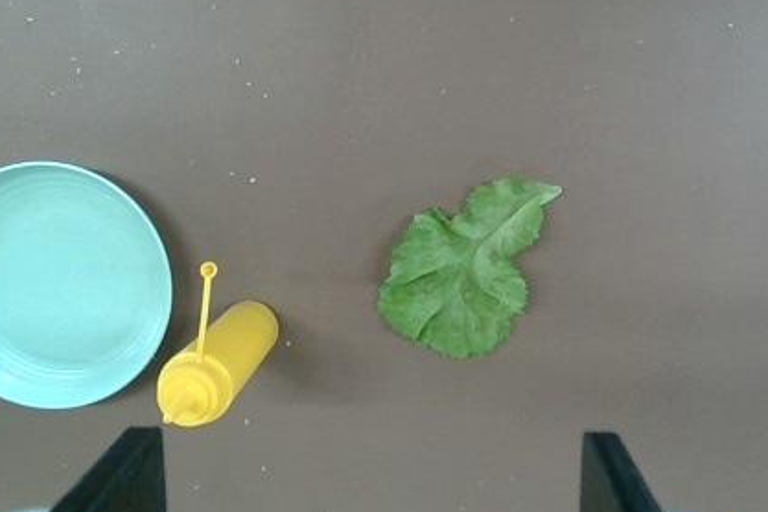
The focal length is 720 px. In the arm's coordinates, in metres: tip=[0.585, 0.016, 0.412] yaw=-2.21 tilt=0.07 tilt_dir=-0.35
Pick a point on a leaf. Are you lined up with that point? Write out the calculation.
Leaf: pixel (452, 291)
Going straight down, the gripper lands at: (418, 237)
Offset right in the image ~ 0.026 m
Offset up in the image ~ -0.045 m
Image right, in the arm's axes = (cos(yaw), sin(yaw)) = (cos(-2.21), sin(-2.21)) = (-0.597, -0.803)
Image up, in the arm's axes = (-sin(yaw), cos(yaw)) = (0.803, -0.597)
Move = offset right * image right + offset up * image up = 0.026 * (-0.597, -0.803) + (-0.045) * (0.803, -0.597) = (-0.052, 0.006) m
Goal = tip + move = (0.585, 0.016) + (-0.052, 0.006) = (0.533, 0.022) m
Length of the move = sqrt((-0.052)**2 + 0.006**2) = 0.052 m
Lined up (within 0.02 m)? 0.052 >= 0.02, so no
